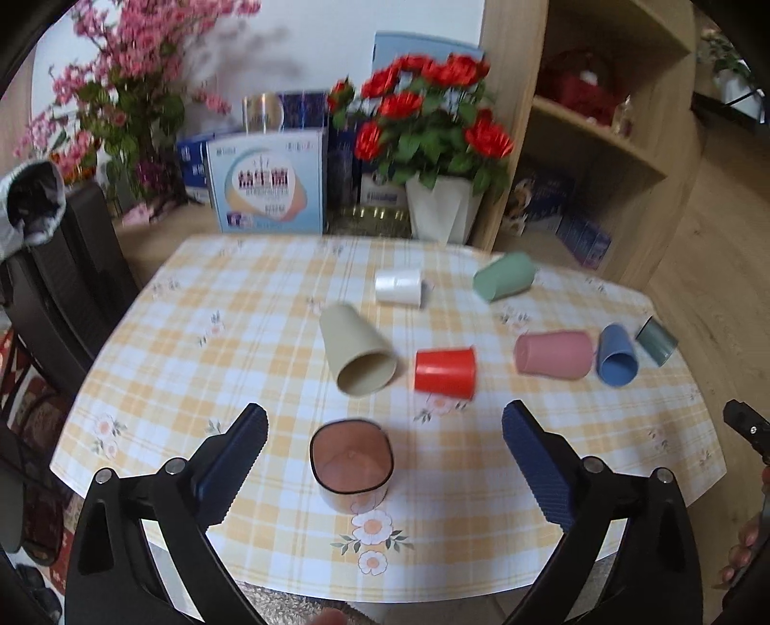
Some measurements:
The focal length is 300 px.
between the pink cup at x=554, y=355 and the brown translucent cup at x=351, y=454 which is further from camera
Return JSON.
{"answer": "pink cup"}
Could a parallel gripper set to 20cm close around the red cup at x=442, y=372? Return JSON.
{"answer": true}
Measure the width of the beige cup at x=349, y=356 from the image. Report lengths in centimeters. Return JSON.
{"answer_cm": 6.5}
